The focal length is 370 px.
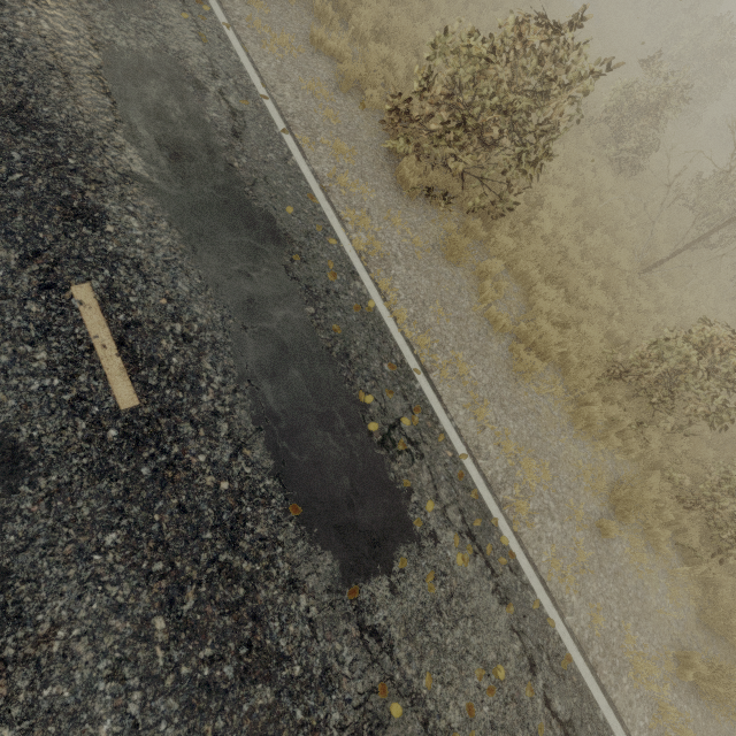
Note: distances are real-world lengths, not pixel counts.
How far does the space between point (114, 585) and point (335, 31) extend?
1112 cm

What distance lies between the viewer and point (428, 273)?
685cm

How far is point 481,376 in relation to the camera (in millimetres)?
6449

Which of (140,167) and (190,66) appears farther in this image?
(190,66)

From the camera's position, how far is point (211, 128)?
18.6ft

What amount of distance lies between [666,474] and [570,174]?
26.0ft

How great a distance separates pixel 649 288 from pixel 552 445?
7240 mm

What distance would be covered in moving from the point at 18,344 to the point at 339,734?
4.91 metres

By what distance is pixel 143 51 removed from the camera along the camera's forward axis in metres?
5.62

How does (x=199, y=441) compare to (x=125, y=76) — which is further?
(x=125, y=76)

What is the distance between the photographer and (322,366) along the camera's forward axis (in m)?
4.96

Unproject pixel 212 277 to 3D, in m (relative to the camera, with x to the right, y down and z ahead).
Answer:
(-2.00, -1.16, 4.72)

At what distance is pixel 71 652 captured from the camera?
3.01 m

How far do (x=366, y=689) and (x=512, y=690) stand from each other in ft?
6.47

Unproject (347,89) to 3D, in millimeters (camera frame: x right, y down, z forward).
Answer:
(-423, -5864, 7738)

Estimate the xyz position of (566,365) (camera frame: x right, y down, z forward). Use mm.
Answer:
(4047, -59, 7508)

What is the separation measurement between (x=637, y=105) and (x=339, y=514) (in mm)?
14947

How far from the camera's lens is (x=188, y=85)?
5.77 metres

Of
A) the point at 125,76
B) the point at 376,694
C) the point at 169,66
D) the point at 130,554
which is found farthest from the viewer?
the point at 169,66

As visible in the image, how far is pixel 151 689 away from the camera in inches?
123

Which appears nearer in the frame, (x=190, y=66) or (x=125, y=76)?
(x=125, y=76)

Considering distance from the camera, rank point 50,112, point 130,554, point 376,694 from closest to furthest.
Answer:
point 130,554, point 376,694, point 50,112

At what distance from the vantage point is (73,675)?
2969 millimetres
